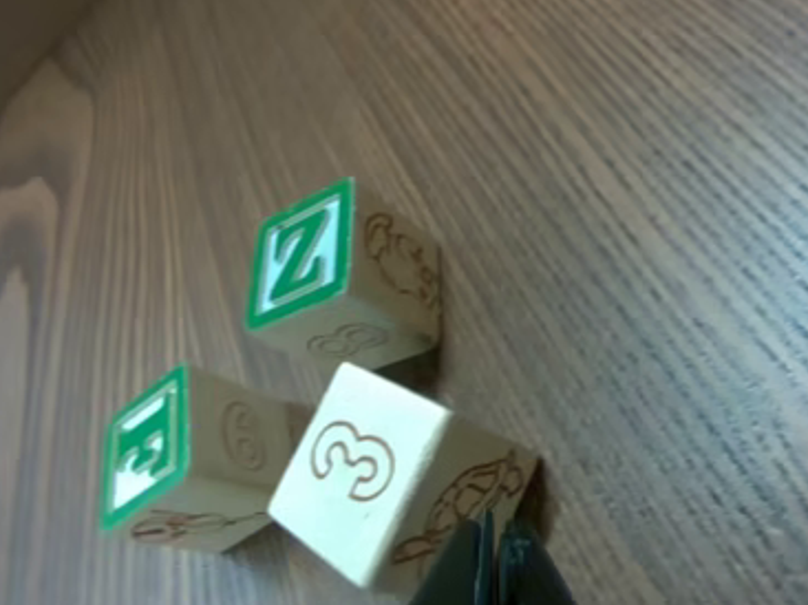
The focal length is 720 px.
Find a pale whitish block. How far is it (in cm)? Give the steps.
Pixel: (396, 471)
Edges: (353, 582), (442, 407)
Span in pixels = √((442 − 353)² + (582 − 407)²) = 196 px
Real span ≈ 3.0 cm
Depth = focal length × real span / span in pixels = 720 × 3.0 / 196 = 11.0 cm
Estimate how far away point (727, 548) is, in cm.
11.0
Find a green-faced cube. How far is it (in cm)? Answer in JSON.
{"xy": [347, 272], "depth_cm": 14.2}
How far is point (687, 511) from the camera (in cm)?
11.6
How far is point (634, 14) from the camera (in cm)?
17.1
